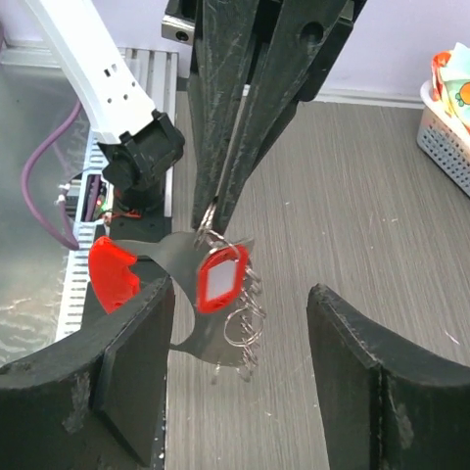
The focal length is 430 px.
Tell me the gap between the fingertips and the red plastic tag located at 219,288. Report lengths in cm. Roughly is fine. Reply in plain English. I estimate 3 centimeters.
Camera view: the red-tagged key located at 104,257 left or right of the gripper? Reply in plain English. I'm going with left.
